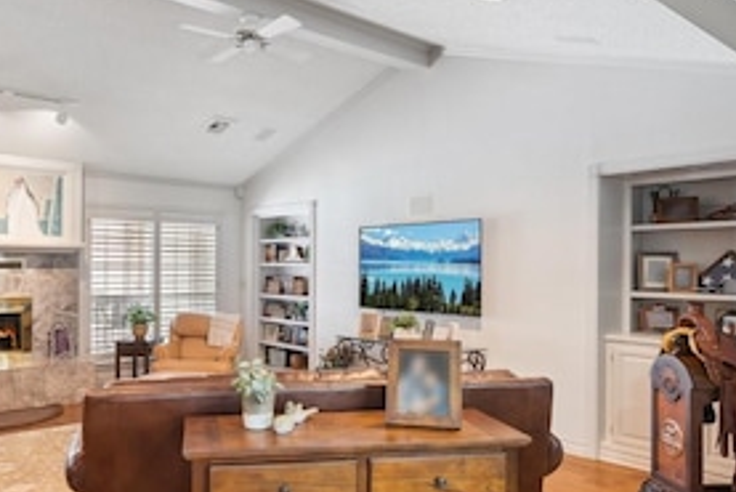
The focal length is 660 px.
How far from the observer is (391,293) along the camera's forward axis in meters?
6.12

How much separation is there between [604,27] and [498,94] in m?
1.80

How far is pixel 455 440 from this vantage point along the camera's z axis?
86.4 inches

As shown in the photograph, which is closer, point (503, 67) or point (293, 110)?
point (503, 67)

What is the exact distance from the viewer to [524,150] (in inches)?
207

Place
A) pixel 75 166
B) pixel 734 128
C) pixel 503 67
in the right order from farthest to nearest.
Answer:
pixel 75 166, pixel 503 67, pixel 734 128

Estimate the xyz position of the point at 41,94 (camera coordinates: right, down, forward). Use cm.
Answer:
(-280, -128, 534)

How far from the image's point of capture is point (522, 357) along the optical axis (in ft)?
17.1

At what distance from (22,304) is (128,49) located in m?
2.89

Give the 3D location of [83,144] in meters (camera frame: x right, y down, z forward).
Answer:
(-2.85, -0.99, 6.26)

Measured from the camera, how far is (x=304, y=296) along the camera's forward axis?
24.3 ft

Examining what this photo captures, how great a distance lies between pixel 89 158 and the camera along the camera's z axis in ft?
21.4

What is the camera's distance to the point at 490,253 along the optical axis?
543 cm

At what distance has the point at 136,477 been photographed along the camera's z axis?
2.51 metres

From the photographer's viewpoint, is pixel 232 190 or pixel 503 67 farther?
pixel 232 190

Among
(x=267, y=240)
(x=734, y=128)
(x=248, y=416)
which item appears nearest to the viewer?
(x=248, y=416)

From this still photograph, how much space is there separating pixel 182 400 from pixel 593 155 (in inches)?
138

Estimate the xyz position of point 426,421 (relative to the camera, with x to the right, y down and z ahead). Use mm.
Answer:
(189, 626, 2328)

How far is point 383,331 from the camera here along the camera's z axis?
5.98 m

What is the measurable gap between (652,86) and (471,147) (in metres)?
1.45

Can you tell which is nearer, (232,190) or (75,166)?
(75,166)

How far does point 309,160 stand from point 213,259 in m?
1.87

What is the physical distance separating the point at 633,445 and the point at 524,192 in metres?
1.96
